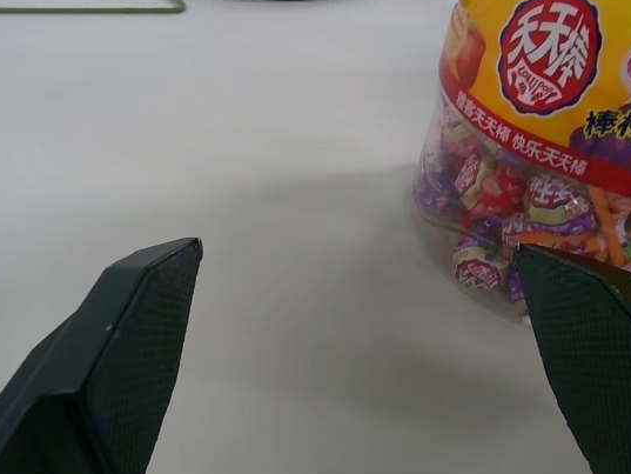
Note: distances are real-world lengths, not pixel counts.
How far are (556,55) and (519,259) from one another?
0.053 m

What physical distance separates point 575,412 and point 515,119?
0.267 feet

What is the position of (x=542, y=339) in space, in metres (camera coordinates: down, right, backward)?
(0.020, 0.044, -0.090)

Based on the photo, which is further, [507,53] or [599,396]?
[507,53]

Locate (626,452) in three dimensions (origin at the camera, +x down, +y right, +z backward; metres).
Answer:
(0.031, 0.044, -0.065)

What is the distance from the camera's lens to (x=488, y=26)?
124mm

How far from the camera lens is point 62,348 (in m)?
0.062

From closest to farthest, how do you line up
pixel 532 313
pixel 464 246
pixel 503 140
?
pixel 532 313
pixel 503 140
pixel 464 246

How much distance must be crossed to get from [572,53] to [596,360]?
0.255 feet

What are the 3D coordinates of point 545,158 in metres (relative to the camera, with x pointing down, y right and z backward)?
(-0.022, 0.064, -0.127)

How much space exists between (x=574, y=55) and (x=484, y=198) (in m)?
0.065

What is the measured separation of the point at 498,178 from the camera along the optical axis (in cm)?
15.7

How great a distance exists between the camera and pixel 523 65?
0.390 feet

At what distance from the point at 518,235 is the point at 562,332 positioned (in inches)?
3.48

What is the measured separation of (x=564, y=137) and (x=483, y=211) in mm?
55

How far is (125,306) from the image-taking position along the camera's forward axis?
67 millimetres

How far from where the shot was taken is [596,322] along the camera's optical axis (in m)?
0.073

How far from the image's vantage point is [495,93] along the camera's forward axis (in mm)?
130

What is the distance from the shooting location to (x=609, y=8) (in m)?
0.102

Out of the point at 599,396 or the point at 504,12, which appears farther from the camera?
the point at 504,12

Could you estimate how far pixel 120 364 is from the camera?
0.211 ft

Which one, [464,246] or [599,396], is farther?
[464,246]

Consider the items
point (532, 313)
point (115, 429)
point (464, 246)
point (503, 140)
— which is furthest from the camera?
point (464, 246)
